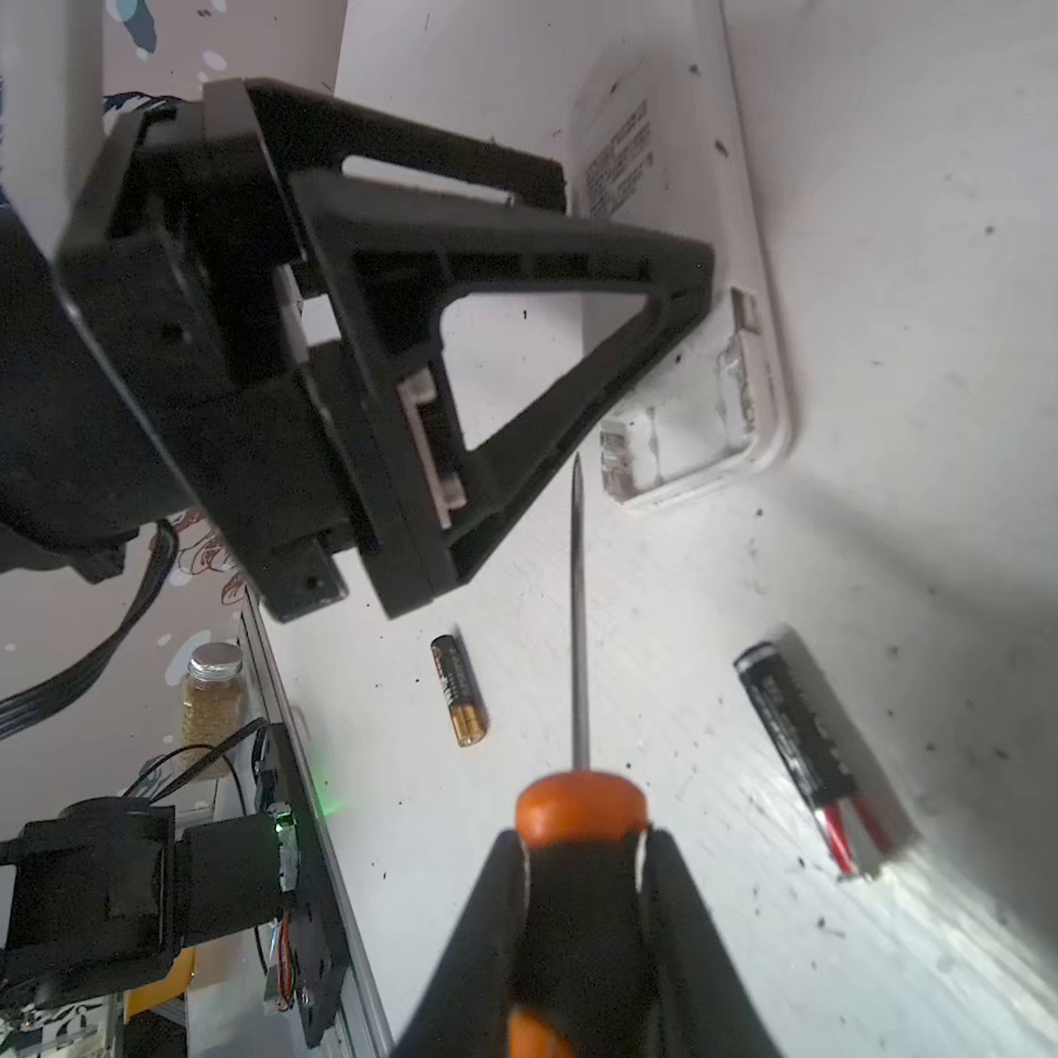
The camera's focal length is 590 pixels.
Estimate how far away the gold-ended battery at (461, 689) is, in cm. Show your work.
True span: about 4.3 cm
Opposite edges: (446, 635), (477, 743)
Span in the image = sqrt((477 - 446)^2 + (743 - 635)^2) = 112 px
Depth = focal length * true span / span in the image = 590 * 4.3 / 112 = 22.7 cm
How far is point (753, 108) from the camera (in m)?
0.141
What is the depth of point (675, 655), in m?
0.151
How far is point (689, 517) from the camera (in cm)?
15.0
